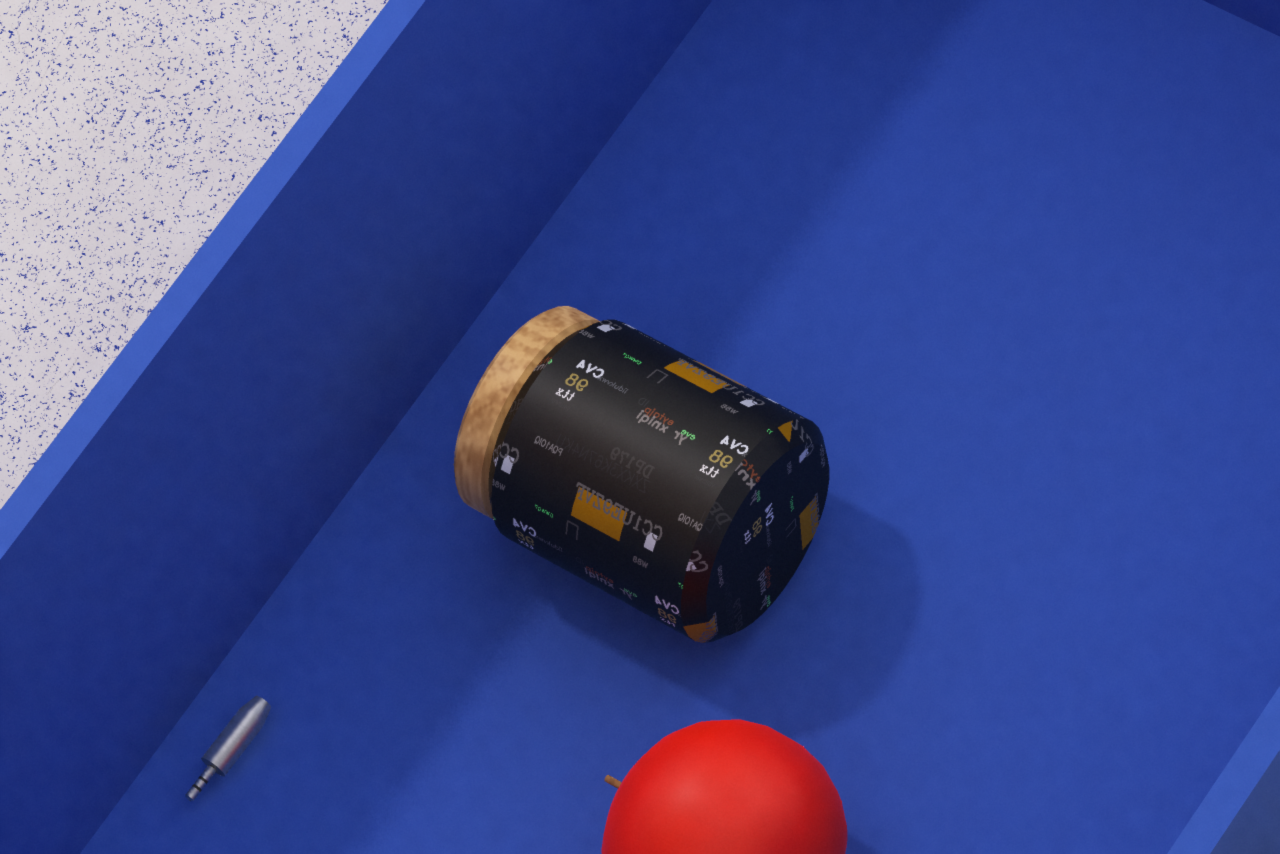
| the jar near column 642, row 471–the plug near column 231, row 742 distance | 0.18 meters |
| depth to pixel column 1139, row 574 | 1.96 meters |
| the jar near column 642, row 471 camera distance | 1.92 meters |
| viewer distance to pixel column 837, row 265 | 2.04 meters |
